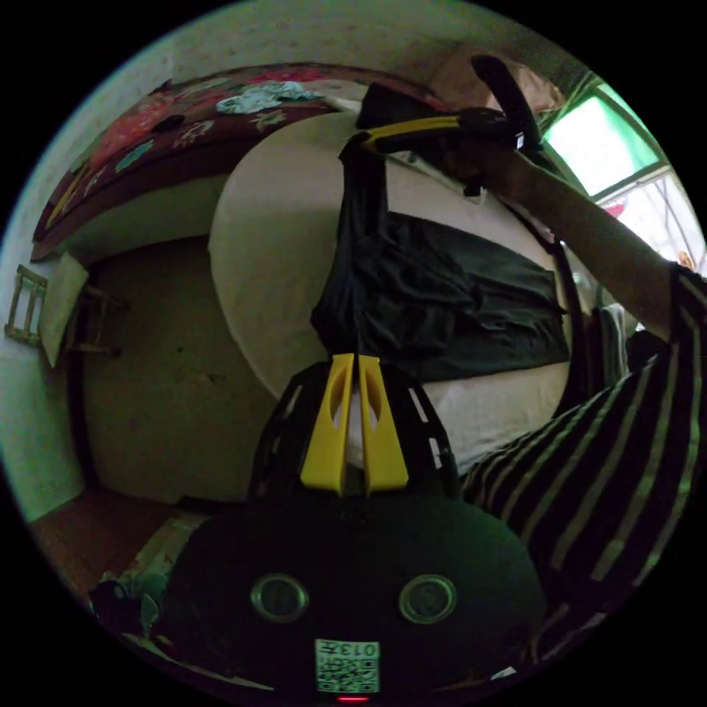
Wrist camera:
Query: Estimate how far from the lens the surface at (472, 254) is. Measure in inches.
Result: 15.1in
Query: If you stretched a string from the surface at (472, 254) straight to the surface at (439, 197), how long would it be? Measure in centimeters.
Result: 17.1cm
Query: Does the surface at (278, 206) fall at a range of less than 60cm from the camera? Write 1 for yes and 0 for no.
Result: 1
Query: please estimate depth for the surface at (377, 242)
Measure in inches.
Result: 12.5in
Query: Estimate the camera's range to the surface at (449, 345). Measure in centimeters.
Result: 33.9cm
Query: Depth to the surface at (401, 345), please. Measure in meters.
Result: 0.311m
